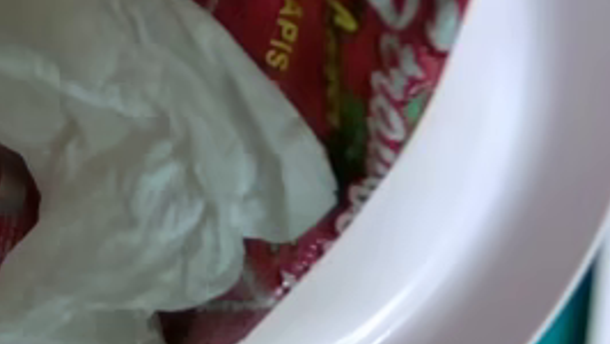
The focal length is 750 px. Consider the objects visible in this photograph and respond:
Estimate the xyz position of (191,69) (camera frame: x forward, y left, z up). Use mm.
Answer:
(98, 15, 14)

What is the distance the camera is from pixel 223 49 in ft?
0.320

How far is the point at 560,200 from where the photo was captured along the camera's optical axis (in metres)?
0.158

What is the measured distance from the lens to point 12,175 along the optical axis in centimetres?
13.2

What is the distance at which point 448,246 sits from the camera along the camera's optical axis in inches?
6.68

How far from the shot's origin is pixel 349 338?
17.5 cm

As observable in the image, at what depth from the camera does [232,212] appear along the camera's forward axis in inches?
4.06

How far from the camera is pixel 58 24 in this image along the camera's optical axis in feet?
0.331

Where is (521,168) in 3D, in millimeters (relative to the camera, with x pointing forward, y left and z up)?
(161, -43, 1)

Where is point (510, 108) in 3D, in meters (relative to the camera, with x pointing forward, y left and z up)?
(0.158, -0.040, 0.013)

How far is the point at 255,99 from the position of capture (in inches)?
3.91

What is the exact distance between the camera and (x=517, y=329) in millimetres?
163
